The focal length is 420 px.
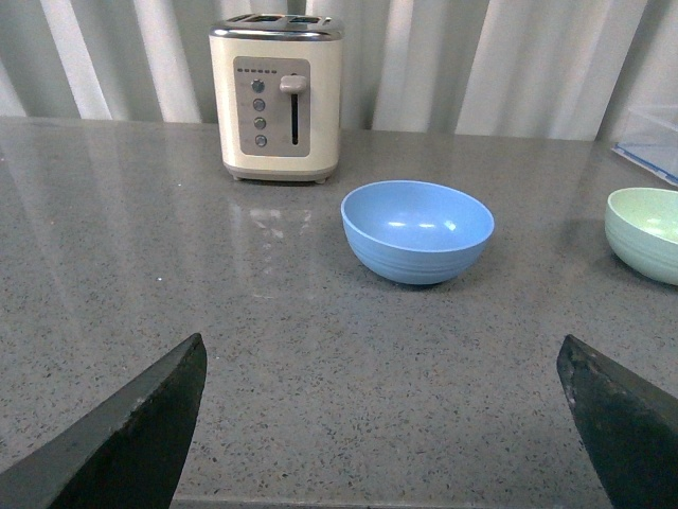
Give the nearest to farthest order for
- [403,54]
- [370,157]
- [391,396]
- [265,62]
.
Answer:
[391,396], [265,62], [370,157], [403,54]

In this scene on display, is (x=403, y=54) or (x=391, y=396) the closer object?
(x=391, y=396)

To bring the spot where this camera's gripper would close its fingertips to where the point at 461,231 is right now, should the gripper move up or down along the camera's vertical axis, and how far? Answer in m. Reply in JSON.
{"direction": "up", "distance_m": 0.050}

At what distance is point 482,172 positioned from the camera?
630 mm

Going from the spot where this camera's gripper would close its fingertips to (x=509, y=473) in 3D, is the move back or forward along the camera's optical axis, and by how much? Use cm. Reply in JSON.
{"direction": "forward", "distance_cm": 13.1}

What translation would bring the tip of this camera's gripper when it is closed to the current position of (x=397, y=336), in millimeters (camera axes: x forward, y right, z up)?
(221, 36, -36)

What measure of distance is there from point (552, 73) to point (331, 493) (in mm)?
779

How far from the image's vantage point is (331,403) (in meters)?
0.269

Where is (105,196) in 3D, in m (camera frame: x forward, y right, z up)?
(0.509, -0.283, 0.078)

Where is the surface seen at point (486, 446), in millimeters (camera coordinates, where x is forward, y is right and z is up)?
(246, 87, -109)

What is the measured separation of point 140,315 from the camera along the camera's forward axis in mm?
333

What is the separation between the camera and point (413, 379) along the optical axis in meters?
0.287

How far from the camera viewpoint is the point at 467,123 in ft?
2.553

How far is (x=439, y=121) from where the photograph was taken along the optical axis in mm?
790

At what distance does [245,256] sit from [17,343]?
18.8 centimetres

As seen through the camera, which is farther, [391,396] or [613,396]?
[391,396]

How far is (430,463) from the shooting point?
23.6cm

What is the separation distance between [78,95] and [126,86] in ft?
0.287

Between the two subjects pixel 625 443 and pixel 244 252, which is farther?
pixel 244 252

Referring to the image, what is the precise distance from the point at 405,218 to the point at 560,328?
18.0cm

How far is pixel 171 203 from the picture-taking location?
501 mm

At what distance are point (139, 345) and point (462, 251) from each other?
0.252 m

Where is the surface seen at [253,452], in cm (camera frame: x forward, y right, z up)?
(23.9, -4.8, -10.9)

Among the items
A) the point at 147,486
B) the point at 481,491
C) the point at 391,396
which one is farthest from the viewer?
the point at 391,396

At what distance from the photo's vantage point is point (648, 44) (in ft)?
2.316

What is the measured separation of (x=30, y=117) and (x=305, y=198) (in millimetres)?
641

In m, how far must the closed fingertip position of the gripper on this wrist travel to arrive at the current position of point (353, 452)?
0.165
